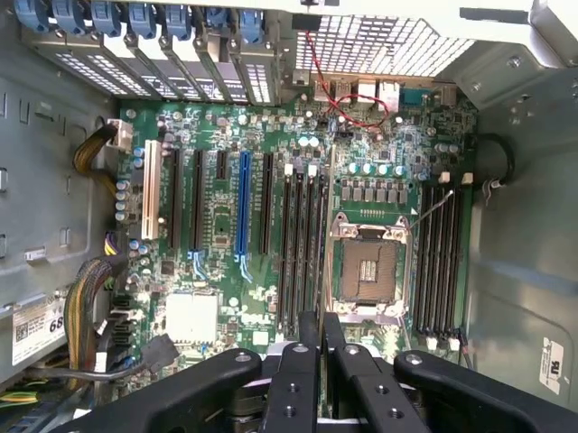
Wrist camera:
What distance separates the spot at (384, 160) from the camera? Measure in cm.
31.9 centimeters
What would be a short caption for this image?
Robot gripper over an open computer's motherboard
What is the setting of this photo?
Inside an open metal computer case
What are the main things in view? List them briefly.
Green circuit board, slots, processor socket, cables, metal case, black gripper
